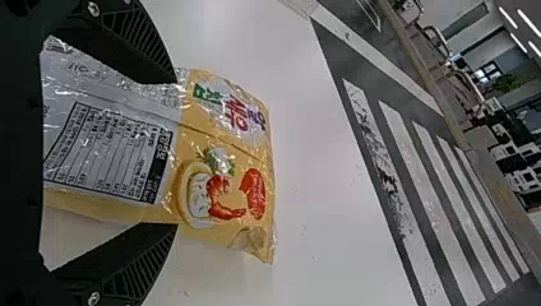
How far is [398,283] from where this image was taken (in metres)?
0.423

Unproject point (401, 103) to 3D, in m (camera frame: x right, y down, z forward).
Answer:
(1.811, -0.688, 3.957)

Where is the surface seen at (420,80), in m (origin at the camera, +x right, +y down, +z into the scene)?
(3.145, -1.535, 5.955)

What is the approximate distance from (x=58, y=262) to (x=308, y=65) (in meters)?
0.522

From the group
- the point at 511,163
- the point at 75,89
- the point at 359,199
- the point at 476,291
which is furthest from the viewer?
the point at 511,163

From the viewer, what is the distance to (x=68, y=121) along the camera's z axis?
178 millimetres

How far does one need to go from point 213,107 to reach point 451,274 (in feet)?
9.526

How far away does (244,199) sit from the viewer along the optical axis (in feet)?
0.757

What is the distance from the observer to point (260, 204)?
24.4 cm

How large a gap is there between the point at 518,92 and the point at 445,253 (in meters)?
12.769

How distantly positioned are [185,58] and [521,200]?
30.921ft

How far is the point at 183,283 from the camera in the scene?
8.87 inches

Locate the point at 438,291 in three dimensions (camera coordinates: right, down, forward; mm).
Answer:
(1258, 1076, 2114)

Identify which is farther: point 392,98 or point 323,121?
point 392,98

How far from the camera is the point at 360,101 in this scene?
2.901 m

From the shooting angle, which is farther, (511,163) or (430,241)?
(511,163)

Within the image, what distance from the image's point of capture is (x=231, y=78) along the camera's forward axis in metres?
0.398

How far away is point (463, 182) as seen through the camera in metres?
4.293

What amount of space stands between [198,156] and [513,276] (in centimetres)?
499.4

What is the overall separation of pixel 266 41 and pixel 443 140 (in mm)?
5120

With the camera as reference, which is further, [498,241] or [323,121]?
[498,241]

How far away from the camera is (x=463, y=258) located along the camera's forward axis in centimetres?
278.7

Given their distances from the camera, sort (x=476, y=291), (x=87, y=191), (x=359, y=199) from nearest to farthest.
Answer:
1. (x=87, y=191)
2. (x=359, y=199)
3. (x=476, y=291)
